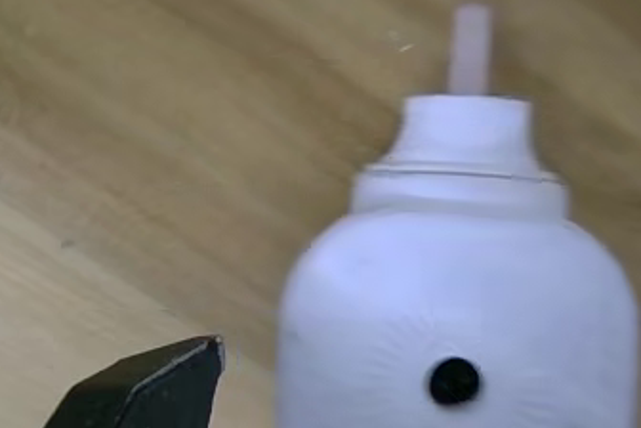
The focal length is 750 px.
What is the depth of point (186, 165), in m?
0.15
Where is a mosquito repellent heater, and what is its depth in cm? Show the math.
Location: (456, 386)
Edges: (291, 277), (630, 293)
Apparent span = √((630 - 291)² + (293 - 277)²) = 339 px
Real span ≈ 5.0 cm
Depth = focal length · real span / apparent span = 750 · 5.0 / 339 = 11.1 cm
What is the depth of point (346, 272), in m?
0.11
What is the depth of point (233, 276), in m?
0.15
